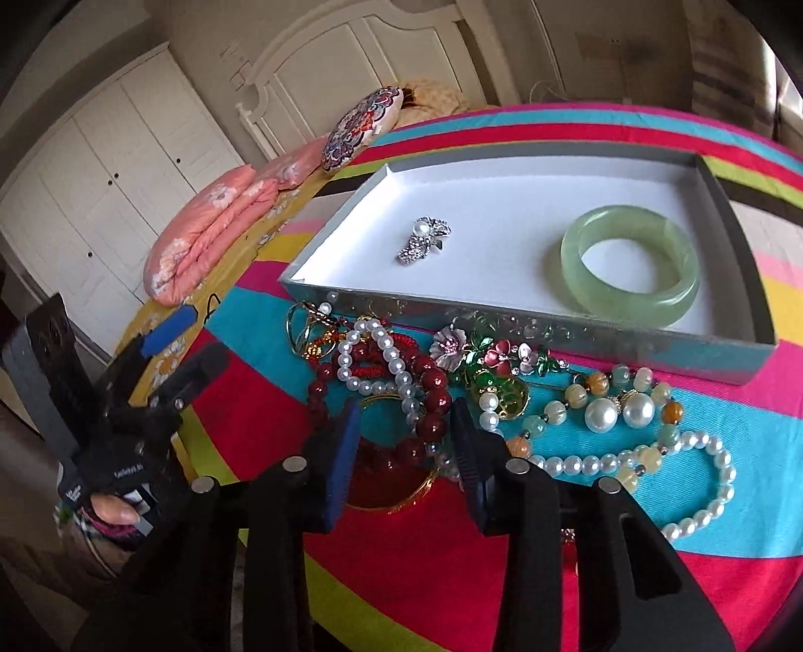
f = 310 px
Give me the range from the camera to the silver pearl brooch near (424, 239). -> 8.1 inches
How much jaw opening does the silver pearl brooch near (424, 239) require? -> 0.9 inches
